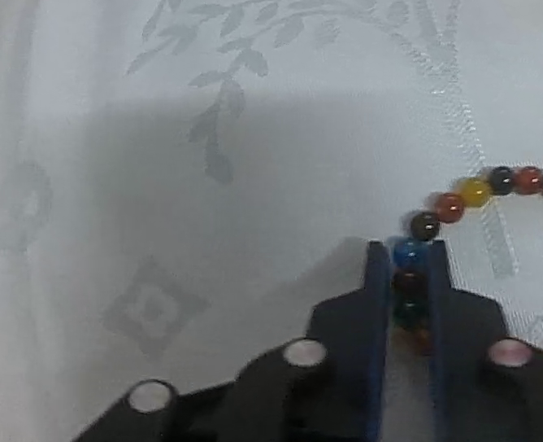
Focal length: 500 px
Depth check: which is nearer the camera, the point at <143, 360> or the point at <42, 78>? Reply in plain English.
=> the point at <143, 360>
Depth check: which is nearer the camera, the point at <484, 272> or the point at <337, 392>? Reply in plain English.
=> the point at <337, 392>
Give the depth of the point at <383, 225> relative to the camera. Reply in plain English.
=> Somewhere near 12.8 cm.
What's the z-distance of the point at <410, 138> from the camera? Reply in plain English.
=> I'd say 13.3 cm.
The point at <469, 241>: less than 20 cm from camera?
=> Yes.
